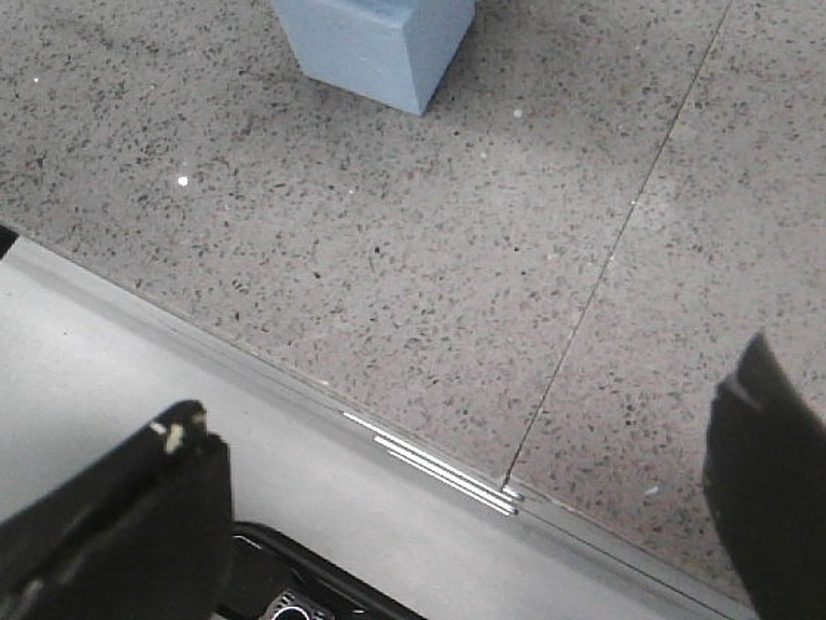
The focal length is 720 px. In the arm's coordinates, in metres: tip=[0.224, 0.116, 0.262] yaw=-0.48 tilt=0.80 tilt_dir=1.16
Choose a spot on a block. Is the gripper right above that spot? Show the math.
Block: at (370, 37)
Where the gripper would land: (522, 577)
Gap right in the picture ≈ -0.039 m
Gap up in the picture ≈ 0.170 m
Picture right, in the arm's axes = (cos(yaw), sin(yaw)) = (cos(-0.48), sin(-0.48)) = (0.887, -0.462)
Picture up, in the arm's axes = (-sin(yaw), cos(yaw)) = (0.462, 0.887)
Move = gap right * picture right + gap up * picture up = -0.039 * (0.887, -0.462) + 0.170 * (0.462, 0.887) = (0.044, 0.169) m
Target = tip + move = (0.224, 0.116) + (0.044, 0.169) = (0.268, 0.285) m
Length of the move = sqrt(0.044^2 + 0.169^2) = 0.175 m
Lined up (within 0.02 m)? 0.175 >= 0.02, so no
